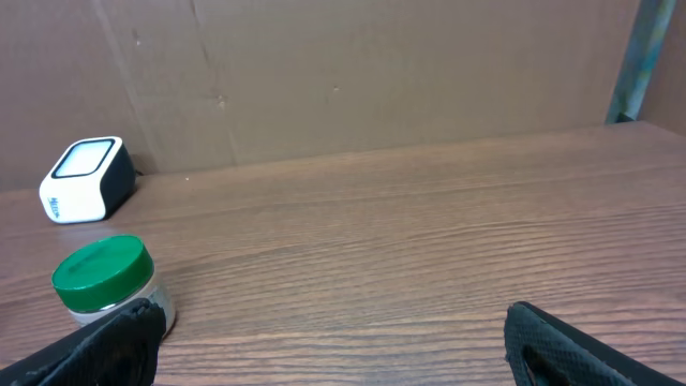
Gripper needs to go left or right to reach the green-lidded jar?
Left
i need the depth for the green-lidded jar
258 mm
